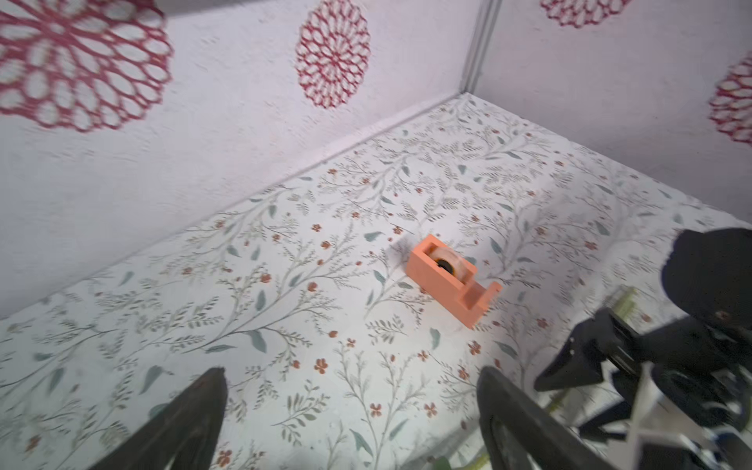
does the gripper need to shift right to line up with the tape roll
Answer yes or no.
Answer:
yes
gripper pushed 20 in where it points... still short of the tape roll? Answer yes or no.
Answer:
no
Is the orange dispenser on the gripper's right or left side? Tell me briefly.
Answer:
I'd say right.
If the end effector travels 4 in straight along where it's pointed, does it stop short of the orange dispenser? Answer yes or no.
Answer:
yes
